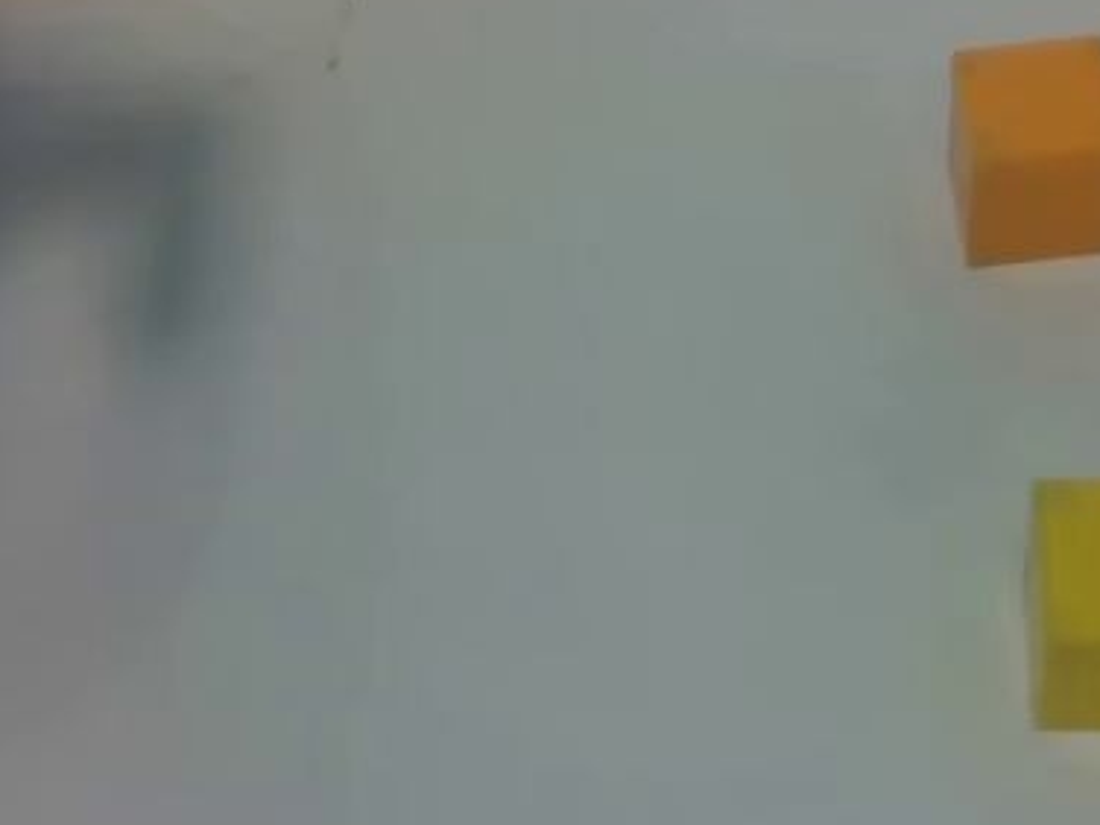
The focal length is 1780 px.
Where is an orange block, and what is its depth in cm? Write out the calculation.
Pixel: (1042, 138)
Opposite edges: (1031, 46), (1055, 255)
Span in the image = √((1055 − 1031)² + (255 − 46)²) = 210 px
Actual span ≈ 5.1 cm
Depth = focal length × actual span / span in the image = 1780 × 5.1 / 210 = 43.2 cm
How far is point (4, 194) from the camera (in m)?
0.478
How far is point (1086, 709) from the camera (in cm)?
35.7
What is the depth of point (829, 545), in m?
0.398
